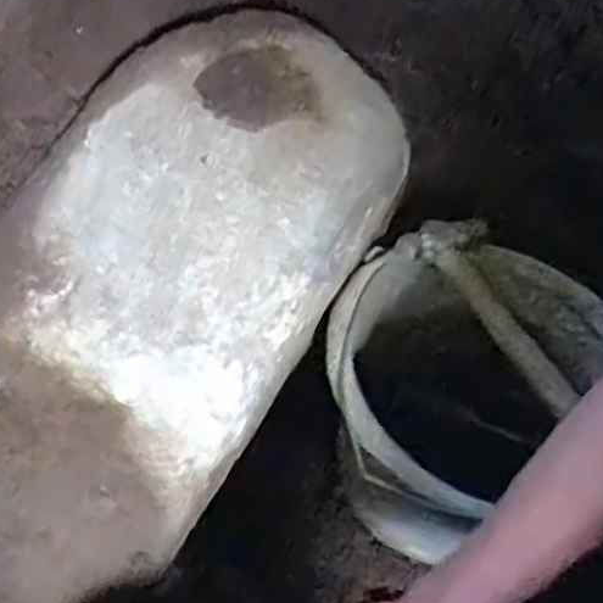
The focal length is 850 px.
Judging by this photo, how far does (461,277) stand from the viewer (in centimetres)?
66.3

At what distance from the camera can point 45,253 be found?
1.926 feet

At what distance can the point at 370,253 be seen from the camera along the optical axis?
661 millimetres

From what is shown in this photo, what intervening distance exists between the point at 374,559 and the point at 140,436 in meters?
0.259

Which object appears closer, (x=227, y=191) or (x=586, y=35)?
(x=227, y=191)

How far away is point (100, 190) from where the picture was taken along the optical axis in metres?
0.574

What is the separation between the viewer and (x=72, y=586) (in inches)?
23.23

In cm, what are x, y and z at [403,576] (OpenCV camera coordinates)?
(8.5, 23.0, 72.7)

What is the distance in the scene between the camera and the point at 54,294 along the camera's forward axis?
588 mm

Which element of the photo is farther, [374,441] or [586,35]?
[586,35]

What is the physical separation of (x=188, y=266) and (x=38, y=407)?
0.153 metres

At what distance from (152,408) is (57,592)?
0.148 meters

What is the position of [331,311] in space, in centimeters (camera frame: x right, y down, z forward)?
(2.3, 0.7, 65.8)

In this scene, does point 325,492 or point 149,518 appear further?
point 325,492

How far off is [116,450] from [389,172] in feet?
0.899

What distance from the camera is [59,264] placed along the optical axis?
1.921ft

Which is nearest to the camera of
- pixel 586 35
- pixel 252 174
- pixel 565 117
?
pixel 252 174

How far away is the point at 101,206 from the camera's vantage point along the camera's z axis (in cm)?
57.3

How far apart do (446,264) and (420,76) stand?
0.657 feet

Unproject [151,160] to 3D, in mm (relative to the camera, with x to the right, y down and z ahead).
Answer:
(-101, -95, 562)

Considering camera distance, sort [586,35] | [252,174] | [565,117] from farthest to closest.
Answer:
[565,117], [586,35], [252,174]

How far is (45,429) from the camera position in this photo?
1.940ft

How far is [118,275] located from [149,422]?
102mm
